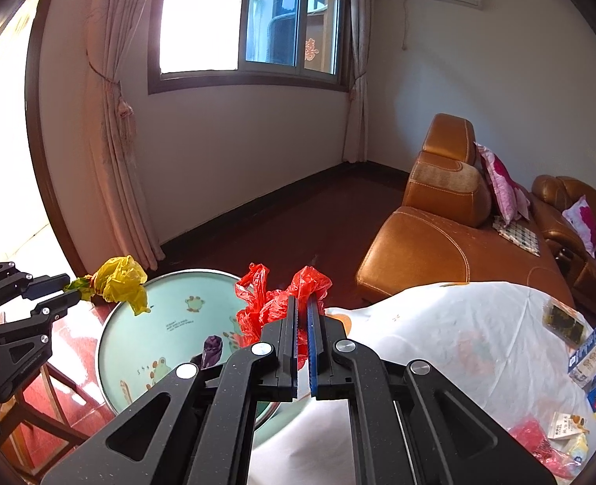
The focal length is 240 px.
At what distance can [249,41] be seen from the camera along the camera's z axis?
1.072 metres

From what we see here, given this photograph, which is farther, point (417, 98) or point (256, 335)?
point (417, 98)

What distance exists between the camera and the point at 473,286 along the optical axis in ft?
0.906

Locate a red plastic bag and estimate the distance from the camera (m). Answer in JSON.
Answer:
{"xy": [272, 309], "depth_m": 0.127}

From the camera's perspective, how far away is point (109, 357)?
18.5 centimetres

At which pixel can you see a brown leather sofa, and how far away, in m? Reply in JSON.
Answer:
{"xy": [450, 226], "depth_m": 0.858}

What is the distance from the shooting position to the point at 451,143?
1.025 m

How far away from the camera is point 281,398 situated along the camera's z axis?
0.067 m

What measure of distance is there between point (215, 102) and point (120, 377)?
4.081ft

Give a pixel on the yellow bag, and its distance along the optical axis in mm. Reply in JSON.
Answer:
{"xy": [121, 281], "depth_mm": 149}

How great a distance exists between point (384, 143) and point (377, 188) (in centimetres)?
54.7

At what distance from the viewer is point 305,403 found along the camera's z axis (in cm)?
18.4

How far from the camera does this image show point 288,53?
1.348 m

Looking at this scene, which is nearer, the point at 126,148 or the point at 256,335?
the point at 256,335

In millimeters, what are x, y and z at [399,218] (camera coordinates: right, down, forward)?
(394, -91, 878)

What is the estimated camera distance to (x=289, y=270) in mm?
1256

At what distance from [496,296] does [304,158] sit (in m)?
1.803

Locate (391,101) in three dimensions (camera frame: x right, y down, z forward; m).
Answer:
(0.963, -1.441, 2.054)

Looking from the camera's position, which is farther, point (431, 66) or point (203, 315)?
point (431, 66)

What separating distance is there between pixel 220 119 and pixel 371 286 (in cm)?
109.0
